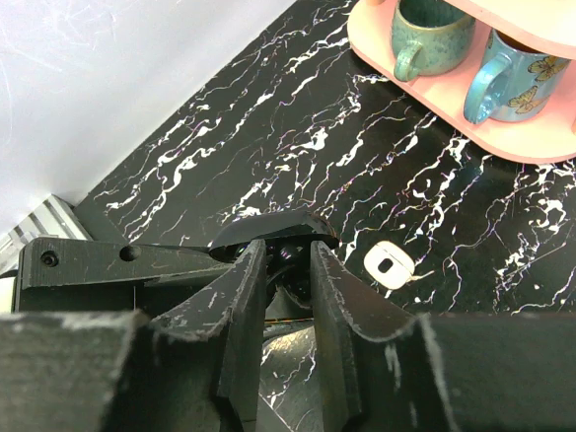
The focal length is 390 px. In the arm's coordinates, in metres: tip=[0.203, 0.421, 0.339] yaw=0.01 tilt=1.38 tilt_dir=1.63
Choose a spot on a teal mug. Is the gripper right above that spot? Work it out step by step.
Teal mug: at (432, 33)
Where the gripper would land: (288, 252)
Offset right in the picture ≈ 0.122 m
Offset up in the picture ≈ 0.334 m
Picture right, in the arm's axes = (cos(yaw), sin(yaw)) = (cos(0.01), sin(0.01)) = (1.000, 0.010)
Picture up, in the arm's axes = (-sin(yaw), cos(yaw)) = (-0.010, 1.000)
Move = offset right × picture right + offset up × picture up = 0.122 × (1.000, 0.010) + 0.334 × (-0.010, 1.000) = (0.119, 0.335) m
New position = tip + move = (0.203, 0.421) + (0.119, 0.335) = (0.322, 0.756) m
Length of the move = √(0.119² + 0.335²) = 0.356 m
Lined up (within 0.02 m)? 0.356 ≥ 0.02, so no
